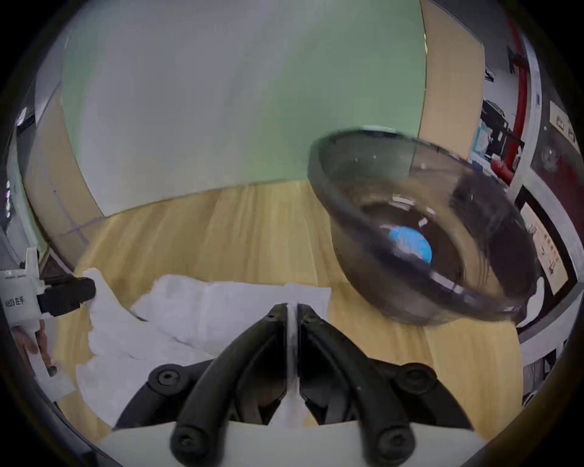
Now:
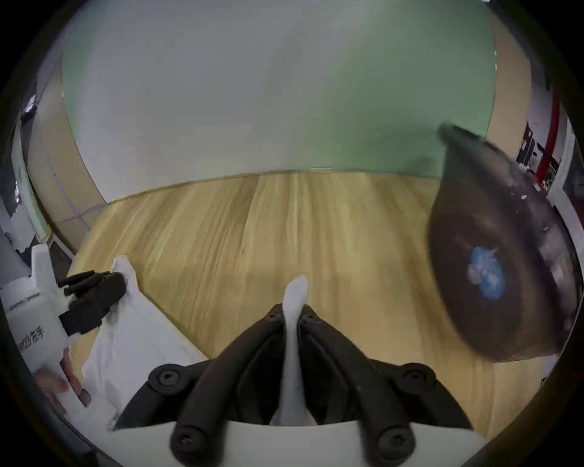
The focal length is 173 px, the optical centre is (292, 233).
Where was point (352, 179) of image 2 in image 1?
[287, 187]
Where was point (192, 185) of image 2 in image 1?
[175, 200]
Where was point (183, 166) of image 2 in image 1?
[167, 187]
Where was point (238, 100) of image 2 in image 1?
[201, 138]
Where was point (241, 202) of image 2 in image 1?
[207, 211]
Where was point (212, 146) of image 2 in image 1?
[187, 172]
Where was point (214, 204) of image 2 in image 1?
[190, 213]
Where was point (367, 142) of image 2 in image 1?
[296, 158]
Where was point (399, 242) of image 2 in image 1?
[311, 227]
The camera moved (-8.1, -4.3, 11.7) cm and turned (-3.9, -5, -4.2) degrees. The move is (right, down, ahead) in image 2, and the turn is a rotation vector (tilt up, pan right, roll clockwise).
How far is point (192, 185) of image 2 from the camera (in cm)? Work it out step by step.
Same point in image 1: (175, 200)
Lens distortion: too large to triangulate
Depth by eye ≈ 33.9 cm
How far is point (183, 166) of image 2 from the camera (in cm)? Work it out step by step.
Same point in image 1: (167, 187)
Lens distortion: too large to triangulate
Depth by eye ≈ 31.5 cm
